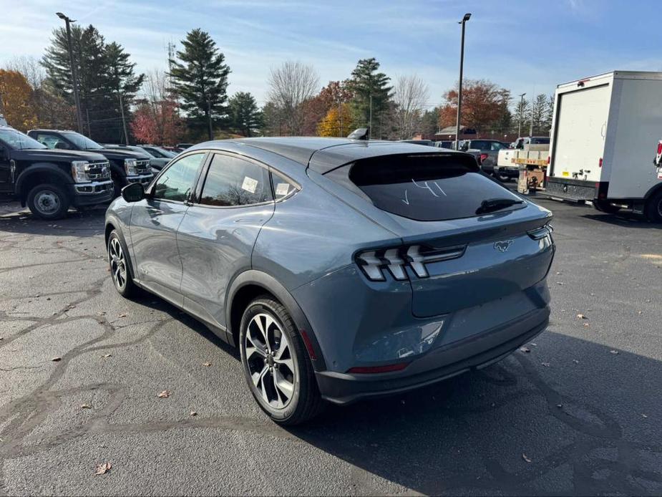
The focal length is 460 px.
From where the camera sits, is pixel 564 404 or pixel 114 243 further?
pixel 114 243

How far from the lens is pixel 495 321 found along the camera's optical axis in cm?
268

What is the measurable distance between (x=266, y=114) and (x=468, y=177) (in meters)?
62.8

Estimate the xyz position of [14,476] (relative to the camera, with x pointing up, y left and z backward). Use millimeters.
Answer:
(-1198, 1662, -2443)

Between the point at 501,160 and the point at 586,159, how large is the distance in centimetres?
906

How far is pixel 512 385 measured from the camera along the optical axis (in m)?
3.37

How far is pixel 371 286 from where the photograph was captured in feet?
7.41

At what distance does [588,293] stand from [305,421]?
13.9 ft

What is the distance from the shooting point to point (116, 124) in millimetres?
59719

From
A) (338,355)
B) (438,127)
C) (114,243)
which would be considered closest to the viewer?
(338,355)

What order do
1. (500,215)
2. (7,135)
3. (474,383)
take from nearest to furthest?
1. (500,215)
2. (474,383)
3. (7,135)

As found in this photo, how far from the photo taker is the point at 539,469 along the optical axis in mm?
2492

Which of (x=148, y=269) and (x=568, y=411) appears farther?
(x=148, y=269)

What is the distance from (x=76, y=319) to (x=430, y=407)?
142 inches

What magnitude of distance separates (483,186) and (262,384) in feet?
6.45

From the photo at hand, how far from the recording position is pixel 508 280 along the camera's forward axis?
274 centimetres

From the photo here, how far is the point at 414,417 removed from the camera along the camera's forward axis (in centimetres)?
300

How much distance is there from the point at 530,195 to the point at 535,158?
8.46 feet

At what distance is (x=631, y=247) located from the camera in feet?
26.6

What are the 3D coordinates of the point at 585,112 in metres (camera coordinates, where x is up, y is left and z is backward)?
(3.17, -5.95, -10.86)

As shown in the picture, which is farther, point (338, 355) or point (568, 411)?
point (568, 411)

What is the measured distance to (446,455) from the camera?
2.61 m

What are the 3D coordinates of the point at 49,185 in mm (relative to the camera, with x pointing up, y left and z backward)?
(1470, 6527, -10789)
